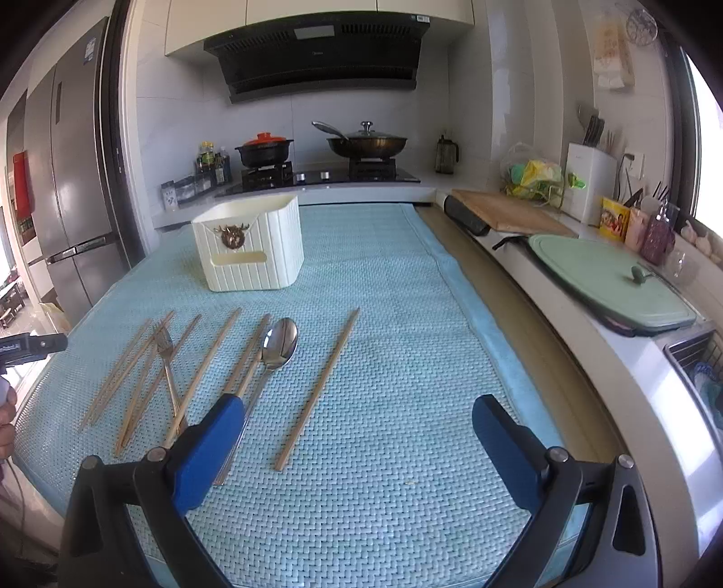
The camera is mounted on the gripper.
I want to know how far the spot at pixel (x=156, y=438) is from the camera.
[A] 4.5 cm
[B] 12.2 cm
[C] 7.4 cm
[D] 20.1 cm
[D]
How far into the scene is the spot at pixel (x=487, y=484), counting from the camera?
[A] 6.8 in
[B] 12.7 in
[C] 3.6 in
[A]
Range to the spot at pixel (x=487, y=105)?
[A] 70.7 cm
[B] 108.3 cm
[A]
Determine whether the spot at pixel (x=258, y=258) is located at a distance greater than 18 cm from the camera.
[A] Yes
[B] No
[A]
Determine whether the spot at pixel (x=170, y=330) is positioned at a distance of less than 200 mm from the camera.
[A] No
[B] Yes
[A]
